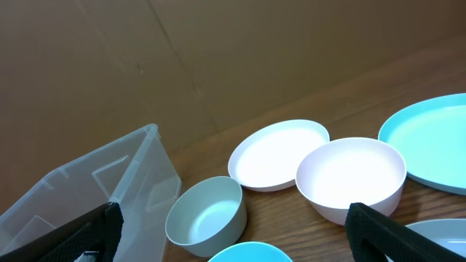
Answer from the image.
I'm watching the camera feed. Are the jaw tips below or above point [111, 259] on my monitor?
The jaw tips appear above point [111, 259] in the 2D image.
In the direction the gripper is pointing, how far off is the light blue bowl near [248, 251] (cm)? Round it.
Approximately 10 cm.
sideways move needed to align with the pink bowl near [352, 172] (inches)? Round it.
About 6 in to the right, I think.
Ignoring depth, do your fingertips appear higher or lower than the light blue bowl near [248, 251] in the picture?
The fingertips are higher in the picture.
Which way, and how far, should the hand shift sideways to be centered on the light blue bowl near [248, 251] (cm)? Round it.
It comes to 2 cm to the right.
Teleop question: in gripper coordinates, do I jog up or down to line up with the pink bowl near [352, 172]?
The gripper should go down.
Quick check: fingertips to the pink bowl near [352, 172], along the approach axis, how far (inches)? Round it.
Approx. 8 in.
